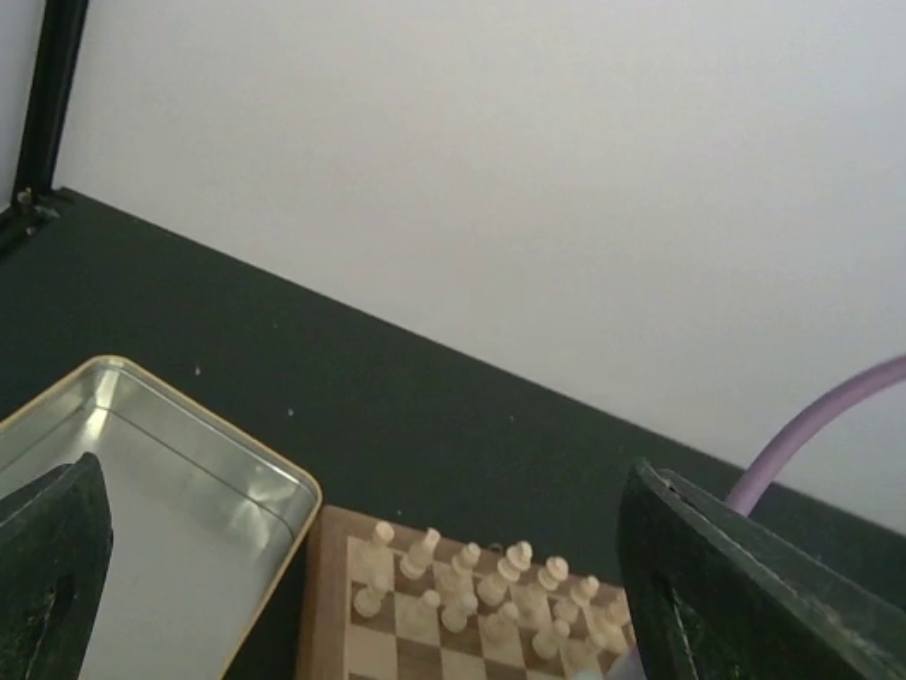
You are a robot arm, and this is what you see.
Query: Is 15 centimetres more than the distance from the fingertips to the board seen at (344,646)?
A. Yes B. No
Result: B
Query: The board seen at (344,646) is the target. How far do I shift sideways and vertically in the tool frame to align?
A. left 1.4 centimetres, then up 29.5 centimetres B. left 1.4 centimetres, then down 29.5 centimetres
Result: B
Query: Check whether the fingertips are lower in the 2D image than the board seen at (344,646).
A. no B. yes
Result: A
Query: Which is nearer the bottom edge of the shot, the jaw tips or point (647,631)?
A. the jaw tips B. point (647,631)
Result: B
